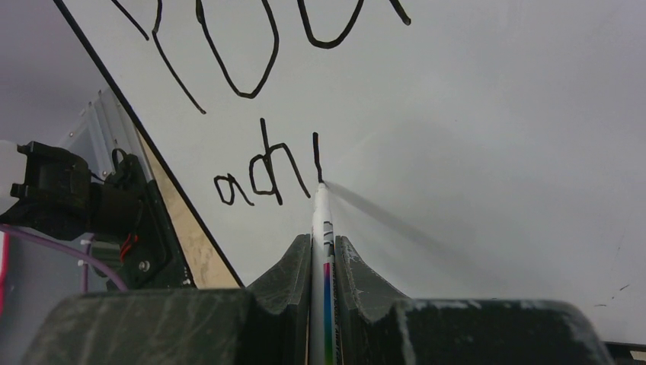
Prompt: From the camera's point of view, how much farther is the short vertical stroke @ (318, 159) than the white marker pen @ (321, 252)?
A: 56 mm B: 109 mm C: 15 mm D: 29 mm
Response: A

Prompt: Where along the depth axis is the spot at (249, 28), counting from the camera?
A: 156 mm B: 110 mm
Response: A

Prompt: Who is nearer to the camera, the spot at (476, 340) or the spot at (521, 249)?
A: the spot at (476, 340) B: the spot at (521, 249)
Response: A

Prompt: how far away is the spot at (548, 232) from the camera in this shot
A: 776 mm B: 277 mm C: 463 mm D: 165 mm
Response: D

